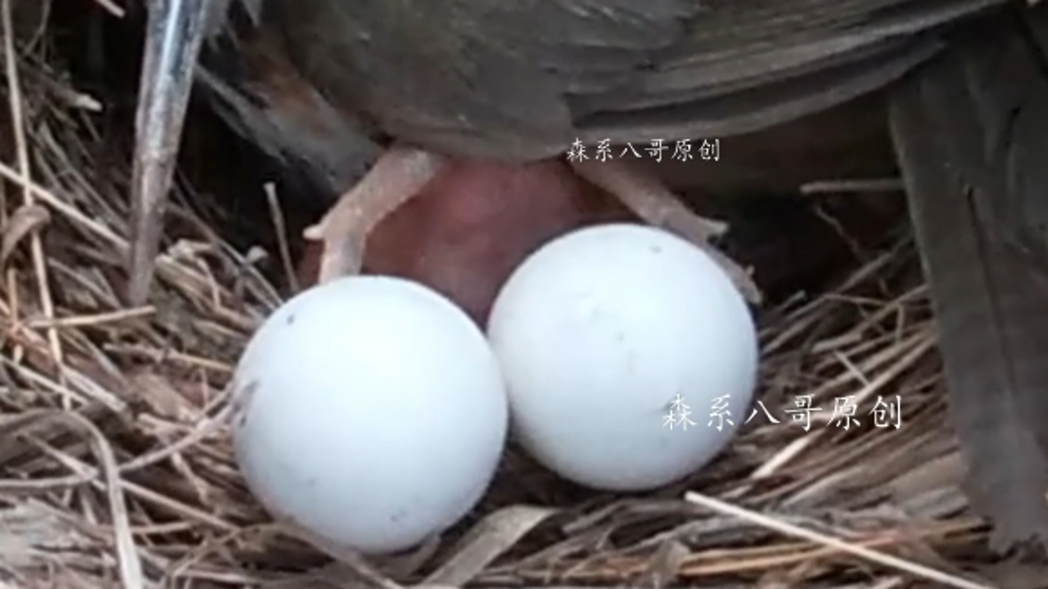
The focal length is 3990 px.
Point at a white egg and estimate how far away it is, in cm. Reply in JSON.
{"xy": [624, 356], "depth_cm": 34.5}
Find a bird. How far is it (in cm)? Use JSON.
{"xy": [669, 6], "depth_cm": 35.9}
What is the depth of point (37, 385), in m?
0.358
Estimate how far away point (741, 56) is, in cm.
35.8
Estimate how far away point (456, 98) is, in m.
0.367
